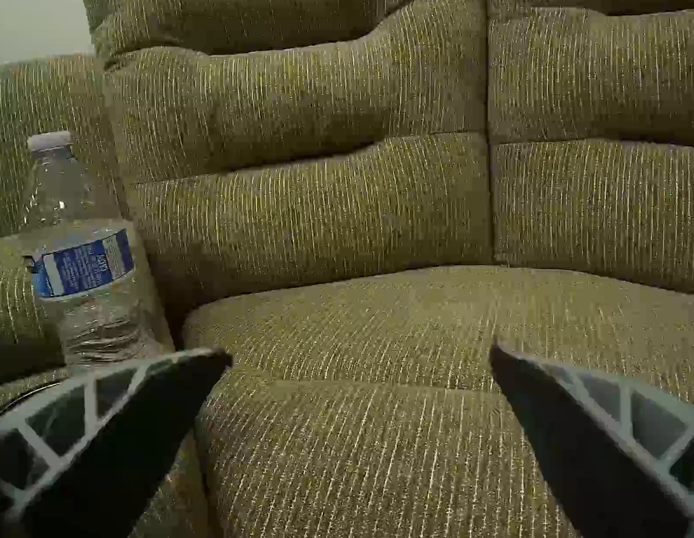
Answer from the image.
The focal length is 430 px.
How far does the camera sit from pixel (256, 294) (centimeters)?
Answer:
66.7 cm
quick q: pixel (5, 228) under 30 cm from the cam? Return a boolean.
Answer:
False
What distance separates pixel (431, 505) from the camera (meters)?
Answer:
0.280 m
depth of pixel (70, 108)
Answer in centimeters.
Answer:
70.9 cm
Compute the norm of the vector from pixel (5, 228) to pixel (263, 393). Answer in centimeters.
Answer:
59.7 cm
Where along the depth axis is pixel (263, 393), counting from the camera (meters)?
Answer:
0.401 m
